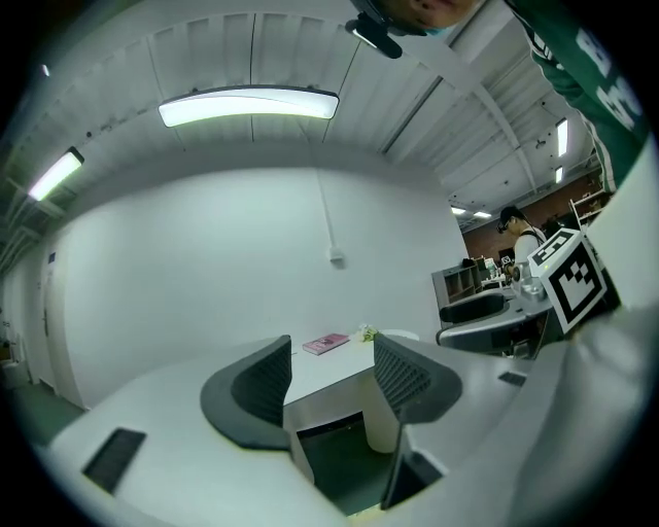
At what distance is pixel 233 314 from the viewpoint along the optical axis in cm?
81.4

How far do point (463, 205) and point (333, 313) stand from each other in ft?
15.312

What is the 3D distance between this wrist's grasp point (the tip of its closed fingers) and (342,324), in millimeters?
985

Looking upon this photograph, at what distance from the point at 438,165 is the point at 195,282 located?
10.167 ft

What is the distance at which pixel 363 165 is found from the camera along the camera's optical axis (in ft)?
4.753

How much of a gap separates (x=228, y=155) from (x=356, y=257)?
138.5 cm

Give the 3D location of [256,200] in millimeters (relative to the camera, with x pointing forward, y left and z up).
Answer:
(1023, 541, 444)

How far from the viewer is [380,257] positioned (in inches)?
48.68

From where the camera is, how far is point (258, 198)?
1033mm

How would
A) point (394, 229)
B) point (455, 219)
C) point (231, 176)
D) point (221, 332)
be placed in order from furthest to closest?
point (455, 219) → point (394, 229) → point (231, 176) → point (221, 332)

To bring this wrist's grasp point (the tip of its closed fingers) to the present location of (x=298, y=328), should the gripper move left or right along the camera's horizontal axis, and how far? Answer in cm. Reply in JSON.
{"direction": "left", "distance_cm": 21.8}

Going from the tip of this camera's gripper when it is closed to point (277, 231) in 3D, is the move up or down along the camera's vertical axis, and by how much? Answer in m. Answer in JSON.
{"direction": "up", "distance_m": 0.261}

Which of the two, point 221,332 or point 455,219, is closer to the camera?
point 221,332

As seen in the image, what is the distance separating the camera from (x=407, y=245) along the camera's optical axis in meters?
1.366

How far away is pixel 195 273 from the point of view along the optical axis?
2.575ft

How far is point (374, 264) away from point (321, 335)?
66.0 centimetres

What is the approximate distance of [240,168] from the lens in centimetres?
103.5

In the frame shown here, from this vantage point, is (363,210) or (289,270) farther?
(363,210)

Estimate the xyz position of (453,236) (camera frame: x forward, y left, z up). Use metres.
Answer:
(1.698, -1.578, 0.323)

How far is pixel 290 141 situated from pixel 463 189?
3537 millimetres

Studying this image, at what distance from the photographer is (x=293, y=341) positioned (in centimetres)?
89.5

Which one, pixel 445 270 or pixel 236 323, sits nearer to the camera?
pixel 236 323

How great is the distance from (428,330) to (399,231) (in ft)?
3.218

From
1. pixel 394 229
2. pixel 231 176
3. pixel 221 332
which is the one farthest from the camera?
pixel 394 229

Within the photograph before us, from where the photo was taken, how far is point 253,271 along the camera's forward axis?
3.005 ft

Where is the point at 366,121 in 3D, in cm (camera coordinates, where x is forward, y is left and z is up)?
(116.6, -32.8, 132.6)

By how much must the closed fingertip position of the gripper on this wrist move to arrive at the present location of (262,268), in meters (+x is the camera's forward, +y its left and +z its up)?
(0.828, 0.449, 0.009)
